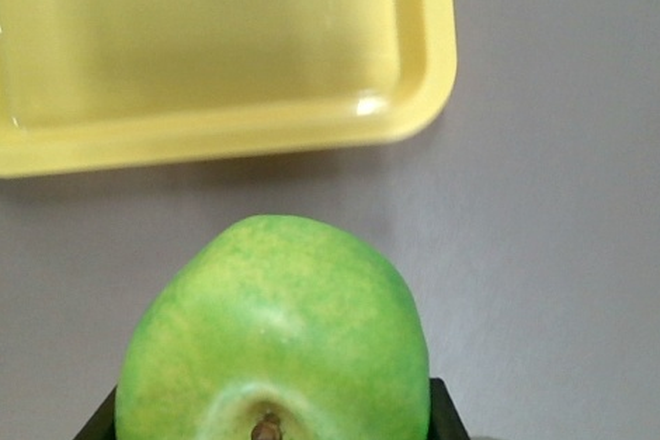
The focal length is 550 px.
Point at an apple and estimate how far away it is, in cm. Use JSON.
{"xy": [274, 385], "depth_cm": 11.2}
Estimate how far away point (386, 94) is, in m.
0.28
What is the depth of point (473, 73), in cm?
28.7
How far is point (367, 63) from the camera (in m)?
0.28
